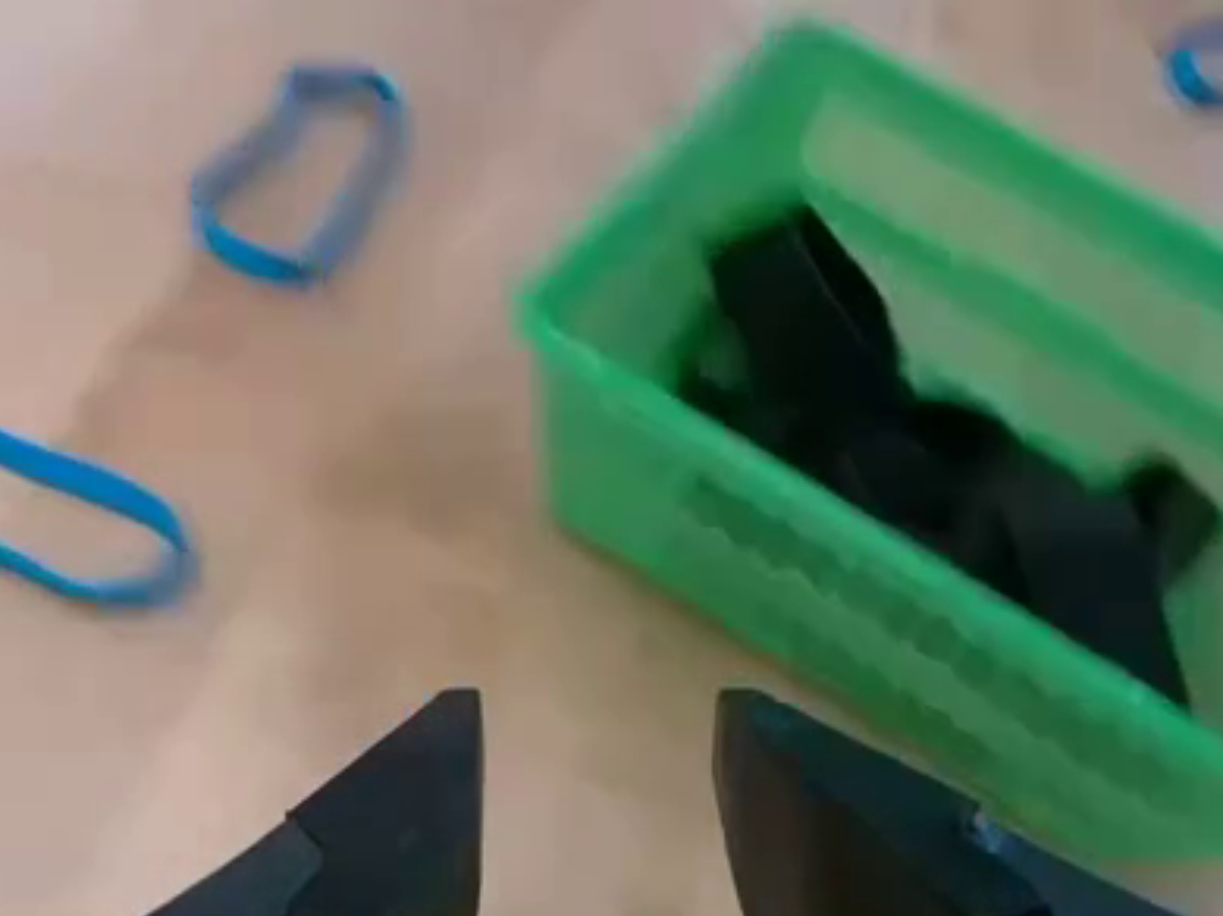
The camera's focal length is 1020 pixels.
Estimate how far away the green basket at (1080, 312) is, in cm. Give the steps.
Actual size ≈ 11.2 cm
Opposite edges: (909, 734), (1186, 221)
Size in pixels = √((1186 - 909)² + (734 - 221)²) = 583 px
Distance = focal length · actual size / size in pixels = 1020 · 11.2 / 583 = 19.6 cm
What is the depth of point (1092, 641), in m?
0.171
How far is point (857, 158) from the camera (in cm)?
21.5
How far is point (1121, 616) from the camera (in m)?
0.170
